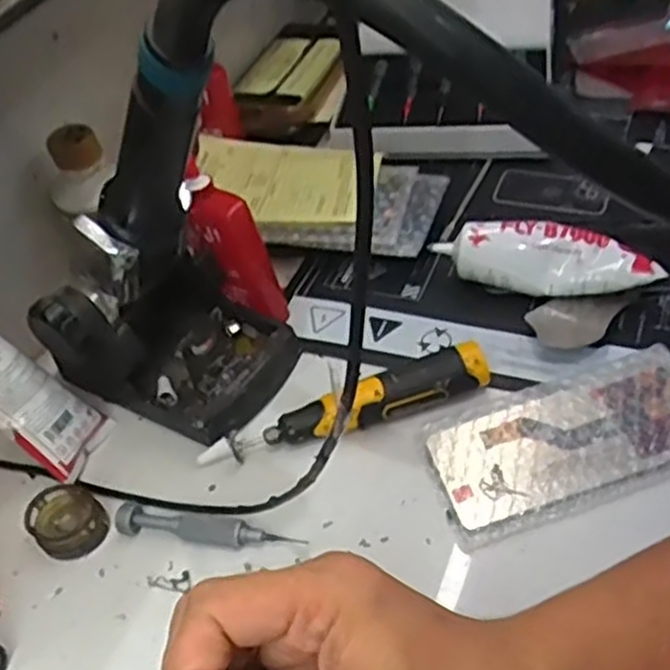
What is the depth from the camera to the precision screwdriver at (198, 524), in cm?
43.2
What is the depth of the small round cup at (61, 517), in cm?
43.8
